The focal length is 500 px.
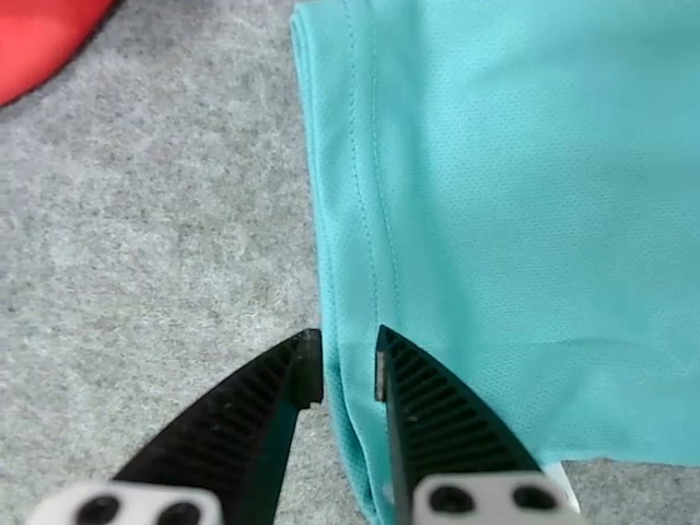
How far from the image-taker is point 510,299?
154 millimetres

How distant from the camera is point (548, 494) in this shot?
0.075 meters

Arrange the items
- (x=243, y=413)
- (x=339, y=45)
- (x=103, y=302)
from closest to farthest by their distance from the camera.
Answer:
(x=243, y=413)
(x=339, y=45)
(x=103, y=302)

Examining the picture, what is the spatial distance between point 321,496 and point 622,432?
10.6cm

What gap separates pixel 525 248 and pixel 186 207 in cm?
10.7

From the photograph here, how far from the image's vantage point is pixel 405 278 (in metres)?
0.151

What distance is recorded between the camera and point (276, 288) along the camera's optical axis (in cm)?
16.5

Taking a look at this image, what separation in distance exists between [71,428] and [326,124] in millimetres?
142

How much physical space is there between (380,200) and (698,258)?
101 mm

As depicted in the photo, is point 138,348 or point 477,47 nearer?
point 477,47

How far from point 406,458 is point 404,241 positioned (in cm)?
7.6

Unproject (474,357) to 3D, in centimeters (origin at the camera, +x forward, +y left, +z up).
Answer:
(15.6, -4.3, -3.1)

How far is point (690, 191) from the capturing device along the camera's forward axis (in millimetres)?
151

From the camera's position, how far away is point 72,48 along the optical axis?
0.476 ft

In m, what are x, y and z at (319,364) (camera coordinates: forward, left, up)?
(0.123, 0.004, -0.026)

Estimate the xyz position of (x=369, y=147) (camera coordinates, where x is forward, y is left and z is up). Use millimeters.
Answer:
(146, -9, 33)

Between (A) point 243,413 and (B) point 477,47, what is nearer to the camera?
(A) point 243,413

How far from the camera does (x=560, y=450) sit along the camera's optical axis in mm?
159

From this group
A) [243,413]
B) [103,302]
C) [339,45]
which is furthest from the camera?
[103,302]

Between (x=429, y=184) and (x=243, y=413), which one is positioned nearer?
(x=243, y=413)

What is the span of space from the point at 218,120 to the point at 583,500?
0.601 feet

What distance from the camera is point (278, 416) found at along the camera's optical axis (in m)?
0.100

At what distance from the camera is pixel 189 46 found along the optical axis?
148 millimetres
